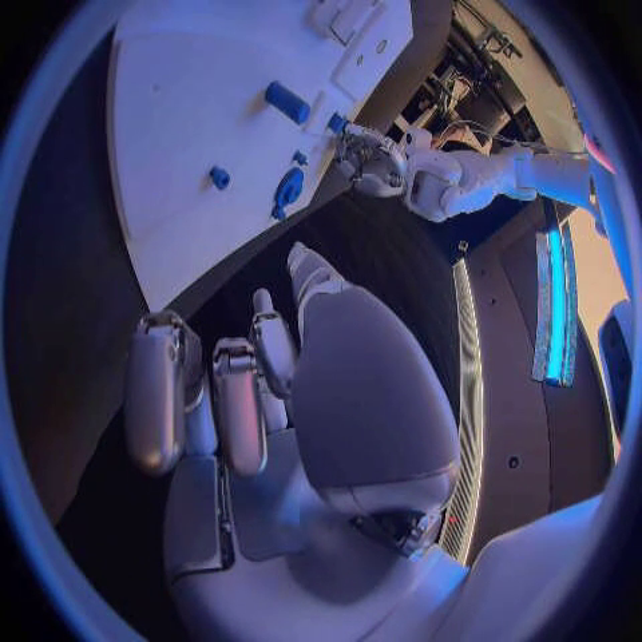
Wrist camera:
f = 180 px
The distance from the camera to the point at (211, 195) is 14 centimetres.
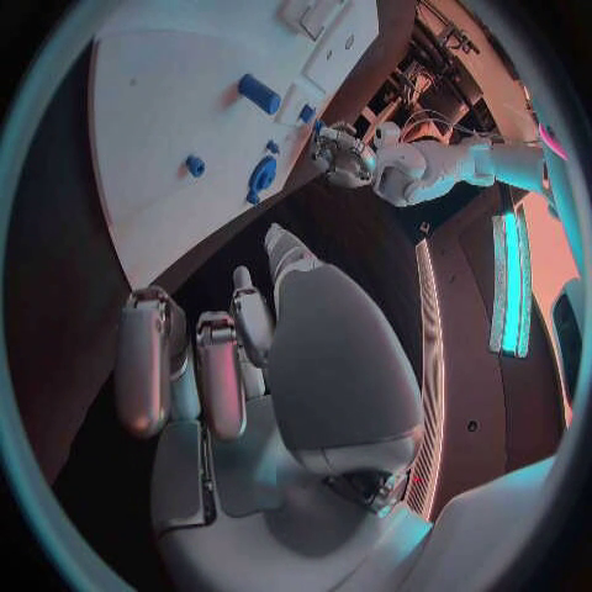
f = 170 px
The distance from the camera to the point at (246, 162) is 20 centimetres.
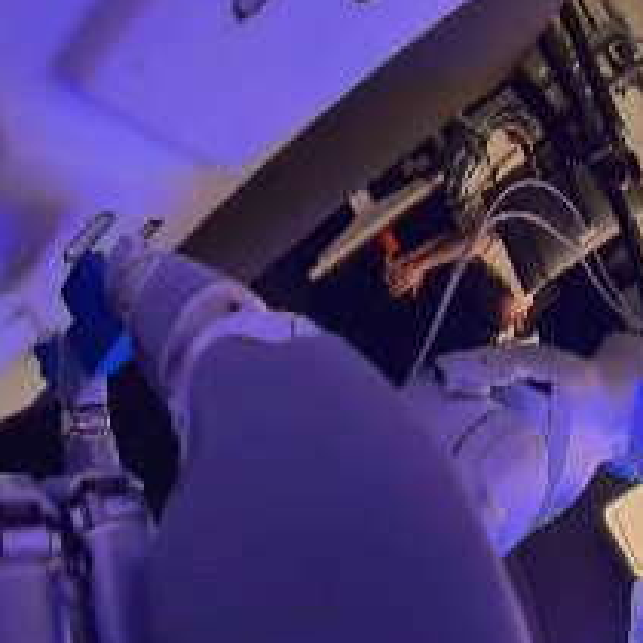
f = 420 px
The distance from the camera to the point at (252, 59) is 12 centimetres.
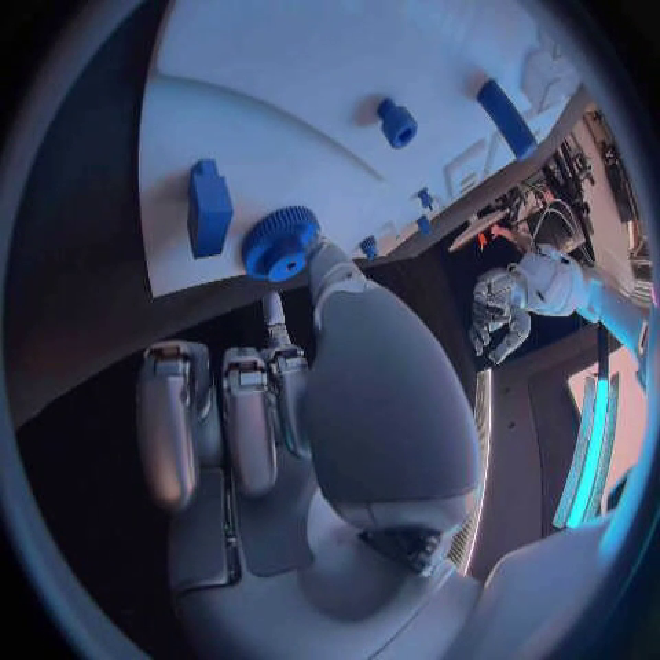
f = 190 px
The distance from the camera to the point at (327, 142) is 7 centimetres.
